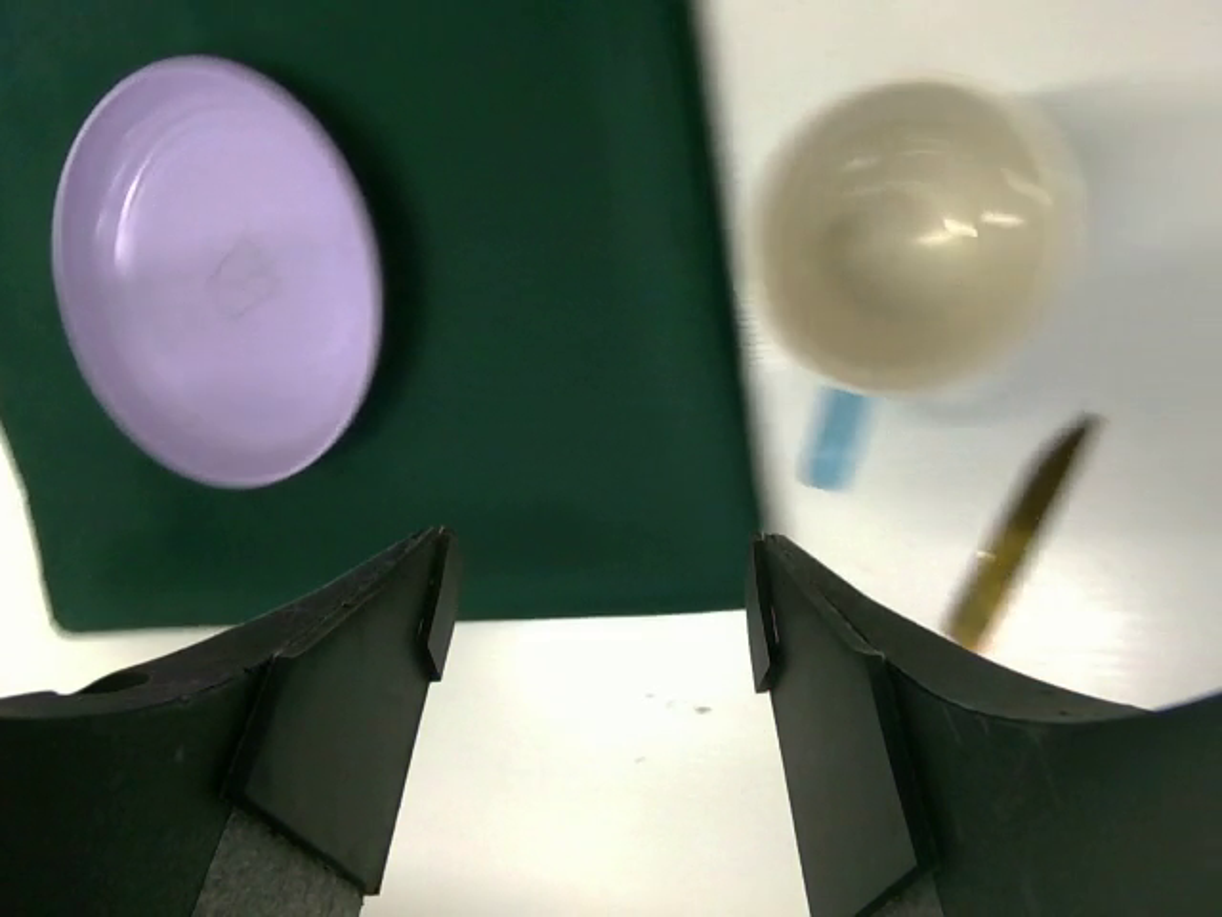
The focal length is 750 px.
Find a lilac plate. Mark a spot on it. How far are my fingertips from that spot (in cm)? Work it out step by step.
Where the fingertips would meet: pixel (598, 549), depth ≈ 14.9 cm
Lilac plate: pixel (218, 281), depth ≈ 38.3 cm
Ahead = object depth - fingertip depth = 38.3 - 14.9 = 23.4 cm
Right of the fingertips ≈ -20.5 cm
Down from the fingertips ≈ -10.7 cm
Total distance = √(ahead² + right² + down²) = √(23.4² + (-20.5)² + (-10.7)²) = 32.9 cm
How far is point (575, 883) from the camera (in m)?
0.410
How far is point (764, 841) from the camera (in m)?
0.366
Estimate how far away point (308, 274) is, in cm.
36.4
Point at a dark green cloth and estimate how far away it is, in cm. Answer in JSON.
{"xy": [554, 411], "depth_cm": 34.0}
